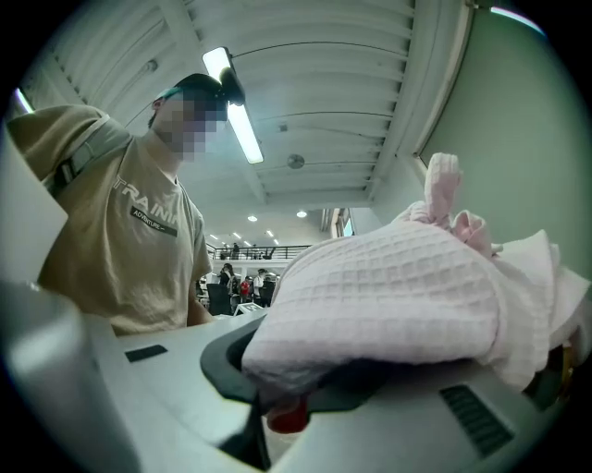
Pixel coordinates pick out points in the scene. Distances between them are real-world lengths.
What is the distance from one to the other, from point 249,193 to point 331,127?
182.9 centimetres

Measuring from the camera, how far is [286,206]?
2.465 meters

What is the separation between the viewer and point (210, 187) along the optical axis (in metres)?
2.312

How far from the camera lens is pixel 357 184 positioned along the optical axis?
7.483 feet

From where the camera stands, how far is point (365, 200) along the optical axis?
235.7 cm

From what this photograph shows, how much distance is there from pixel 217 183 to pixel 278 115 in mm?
1615

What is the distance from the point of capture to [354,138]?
147.7 cm

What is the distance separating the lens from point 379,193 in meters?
2.036

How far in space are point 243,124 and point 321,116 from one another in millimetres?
853

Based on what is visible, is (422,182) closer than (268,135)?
Yes

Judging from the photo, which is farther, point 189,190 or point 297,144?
point 189,190

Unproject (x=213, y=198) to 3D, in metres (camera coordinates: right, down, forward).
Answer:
(-1.757, -0.826, 2.594)

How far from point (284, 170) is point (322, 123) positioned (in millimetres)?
896

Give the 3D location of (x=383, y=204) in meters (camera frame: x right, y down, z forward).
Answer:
(1.338, -0.518, 1.952)

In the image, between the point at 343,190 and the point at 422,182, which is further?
the point at 343,190

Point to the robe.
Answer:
(397, 297)

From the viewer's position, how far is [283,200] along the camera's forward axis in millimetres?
2503

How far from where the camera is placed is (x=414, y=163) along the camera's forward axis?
47.23 inches
